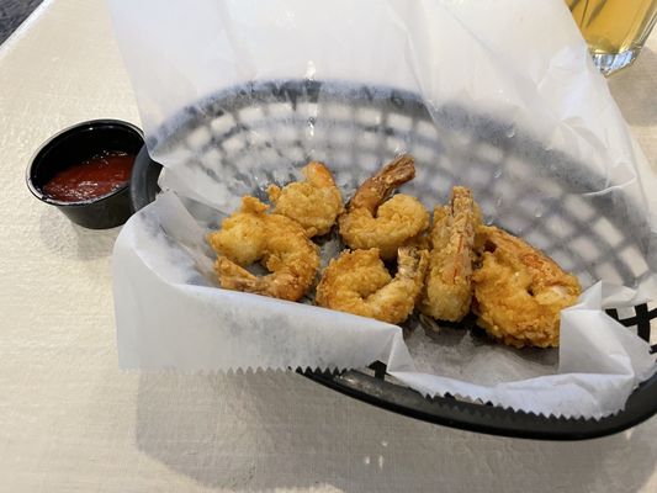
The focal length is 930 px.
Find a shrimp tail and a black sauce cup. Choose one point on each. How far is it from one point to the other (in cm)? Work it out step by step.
Shrimp tail: pixel (383, 184), depth ≈ 48.0 cm
Black sauce cup: pixel (78, 153), depth ≈ 51.2 cm
Difference in the image plane ≈ 16.7 cm
Depth difference = 51.2 − 48.0 = 3.2 cm
Total distance = √(difference in the image plane² + depth difference²) = √(16.7² + 3.2²) = 17.0 cm
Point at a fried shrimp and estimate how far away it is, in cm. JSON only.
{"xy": [451, 258], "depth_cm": 43.9}
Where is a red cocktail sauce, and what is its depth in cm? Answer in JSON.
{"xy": [91, 178], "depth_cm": 50.4}
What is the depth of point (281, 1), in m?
0.503
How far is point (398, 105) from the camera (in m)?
0.502
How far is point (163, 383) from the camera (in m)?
0.443
